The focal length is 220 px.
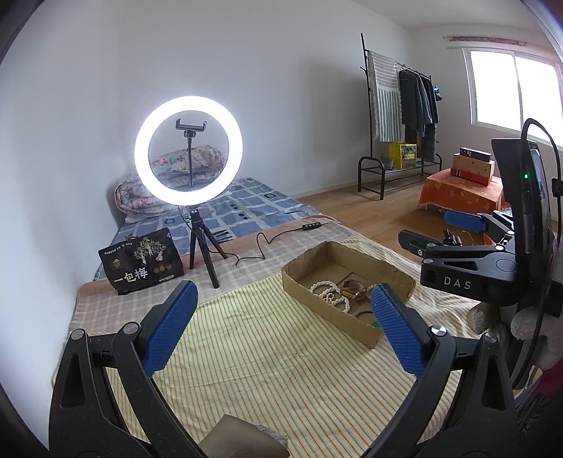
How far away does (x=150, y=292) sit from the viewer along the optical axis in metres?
0.494

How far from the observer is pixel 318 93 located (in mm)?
1818

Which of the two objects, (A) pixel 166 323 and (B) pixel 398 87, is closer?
(A) pixel 166 323

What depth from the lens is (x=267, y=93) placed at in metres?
1.627

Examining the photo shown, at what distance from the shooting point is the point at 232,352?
1.100ft

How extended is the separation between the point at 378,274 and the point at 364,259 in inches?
1.93

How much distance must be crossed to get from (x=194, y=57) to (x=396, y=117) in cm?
198.8

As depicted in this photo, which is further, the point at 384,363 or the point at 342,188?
the point at 342,188

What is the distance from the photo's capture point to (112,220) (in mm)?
936

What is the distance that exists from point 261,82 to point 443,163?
8.562ft

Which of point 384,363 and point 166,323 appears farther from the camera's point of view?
point 384,363

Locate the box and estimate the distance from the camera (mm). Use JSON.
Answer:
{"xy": [327, 306], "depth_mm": 366}

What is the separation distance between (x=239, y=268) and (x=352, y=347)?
36.8cm

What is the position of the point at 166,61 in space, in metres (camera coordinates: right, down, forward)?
(-0.912, -1.260, 1.164)

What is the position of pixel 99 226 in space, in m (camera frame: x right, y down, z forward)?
(-0.866, 0.021, 0.757)

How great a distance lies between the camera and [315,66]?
169.9 cm

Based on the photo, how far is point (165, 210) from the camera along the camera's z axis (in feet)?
3.704

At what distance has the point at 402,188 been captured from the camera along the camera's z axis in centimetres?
215.1
